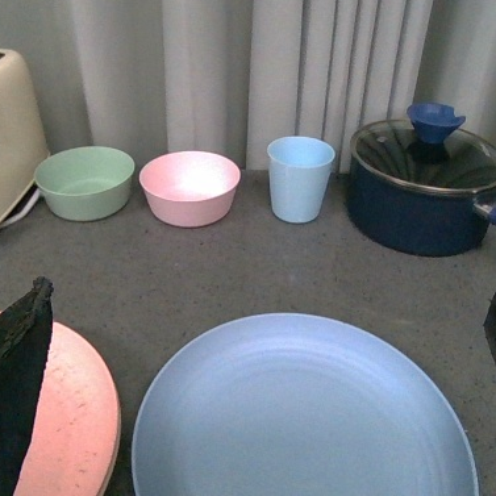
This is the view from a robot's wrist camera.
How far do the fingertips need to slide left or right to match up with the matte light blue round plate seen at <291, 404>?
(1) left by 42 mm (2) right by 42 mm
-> (2)
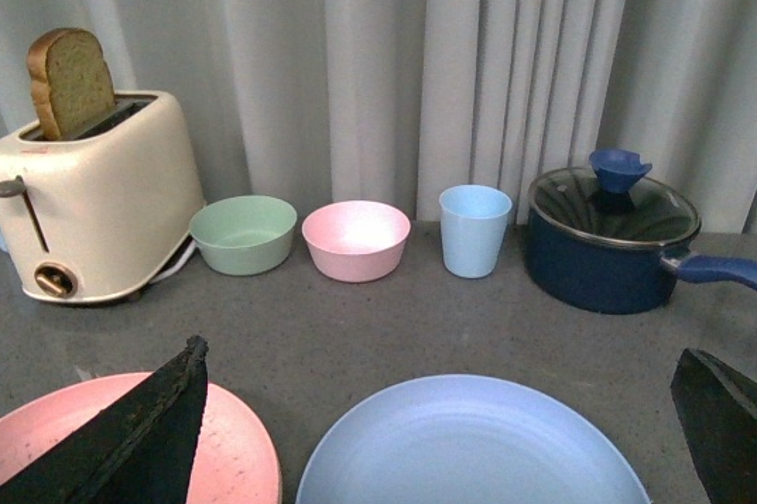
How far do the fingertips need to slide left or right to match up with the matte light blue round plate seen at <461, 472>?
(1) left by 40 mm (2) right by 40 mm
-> (2)
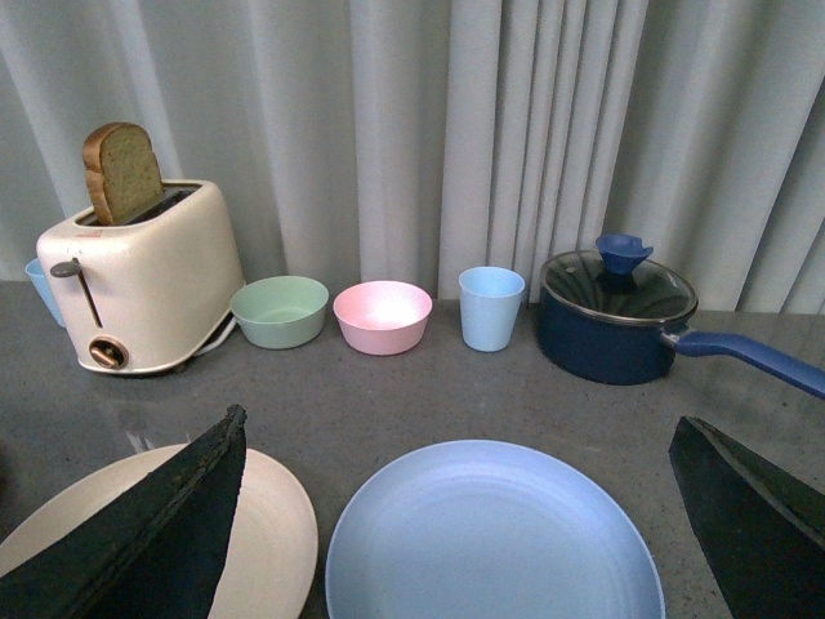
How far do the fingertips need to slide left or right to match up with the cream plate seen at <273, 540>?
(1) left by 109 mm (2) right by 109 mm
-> (1)
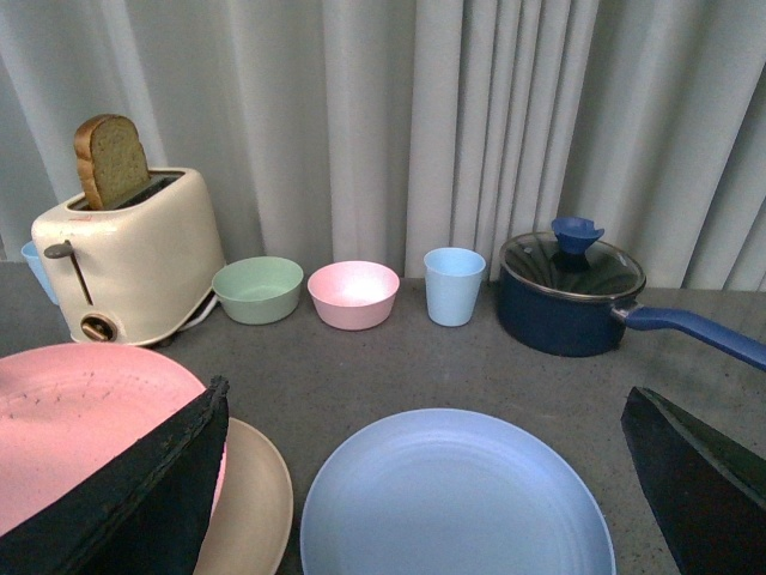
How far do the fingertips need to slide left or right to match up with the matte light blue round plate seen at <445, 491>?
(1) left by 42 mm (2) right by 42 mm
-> (2)
